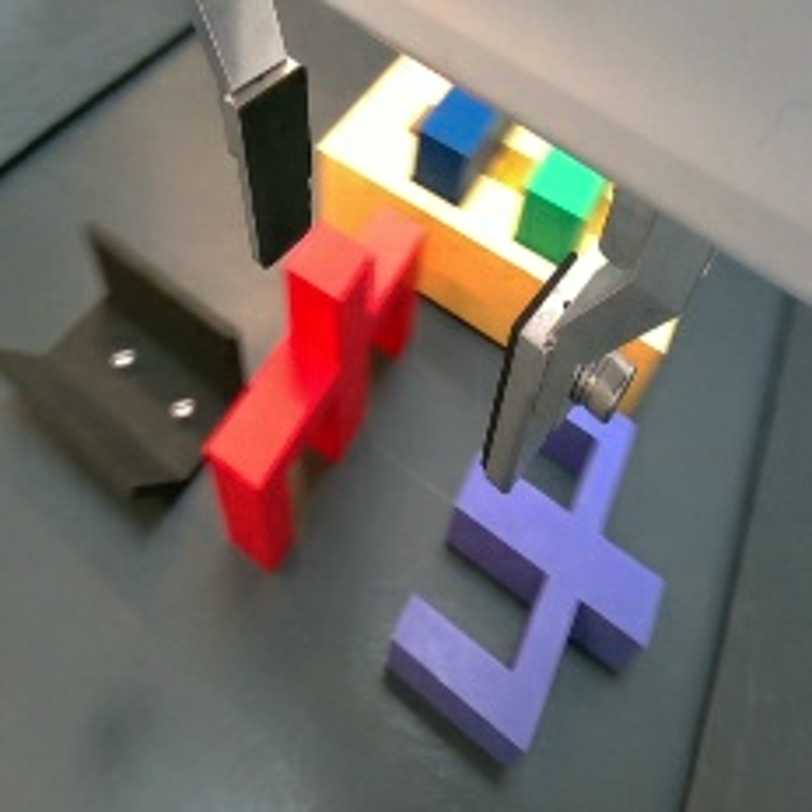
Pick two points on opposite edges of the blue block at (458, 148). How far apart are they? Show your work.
True size: about 4.0 cm
Edge pixels: (421, 127), (482, 161)
Size in pixels = sqrt((482 - 421)^2 + (161 - 127)^2) = 70 px
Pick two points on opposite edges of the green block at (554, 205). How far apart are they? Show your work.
True size: about 3.7 cm
Edge pixels: (525, 190), (587, 222)
Size in pixels = sqrt((587 - 525)^2 + (222 - 190)^2) = 70 px
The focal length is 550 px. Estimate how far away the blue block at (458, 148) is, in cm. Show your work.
Depth = focal length * true size / size in pixels = 550 * 4.0 / 70 = 31.4 cm
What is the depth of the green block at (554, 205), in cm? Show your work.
Depth = focal length * true size / size in pixels = 550 * 3.7 / 70 = 29.1 cm
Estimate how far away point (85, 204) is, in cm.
41.3
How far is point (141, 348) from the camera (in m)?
0.347
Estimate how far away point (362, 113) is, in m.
0.381
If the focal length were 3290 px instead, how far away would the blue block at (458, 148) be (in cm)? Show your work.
Depth = focal length * true size / size in pixels = 3290 * 4.0 / 70 = 188.0 cm
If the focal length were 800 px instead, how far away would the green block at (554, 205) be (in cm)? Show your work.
Depth = focal length * true size / size in pixels = 800 * 3.7 / 70 = 42.3 cm
